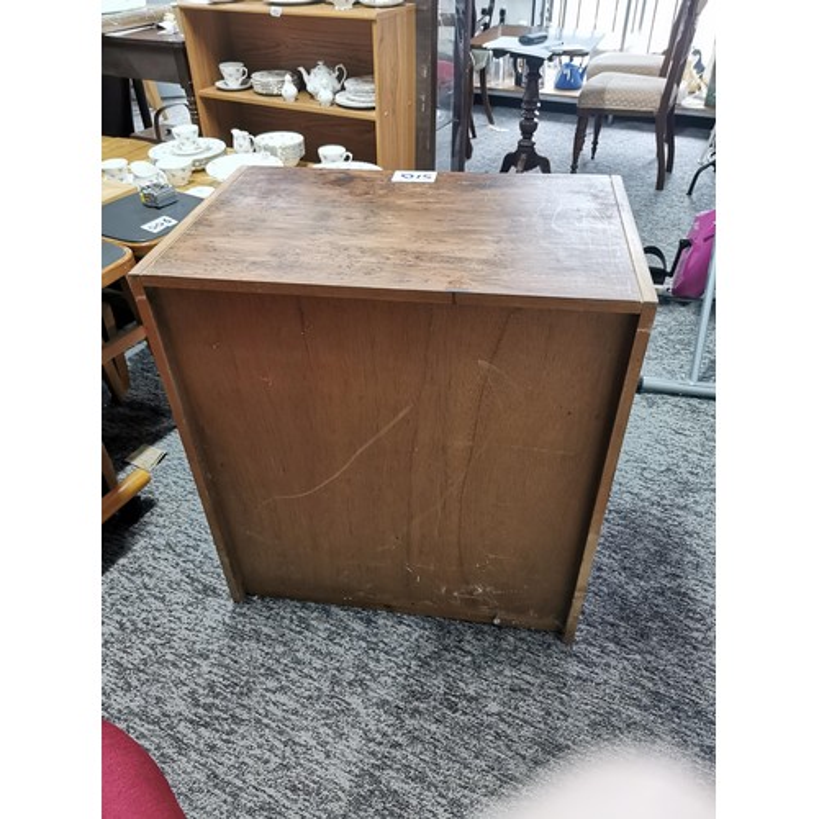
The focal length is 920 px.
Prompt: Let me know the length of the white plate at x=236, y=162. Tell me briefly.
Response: That's around 0.9 feet.

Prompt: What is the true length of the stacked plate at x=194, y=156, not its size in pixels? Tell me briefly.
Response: About 0.9 feet, I think.

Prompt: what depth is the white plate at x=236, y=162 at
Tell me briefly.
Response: Looks like 10.9 feet.

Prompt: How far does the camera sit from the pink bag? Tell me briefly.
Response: Estimated at 12.0 feet.

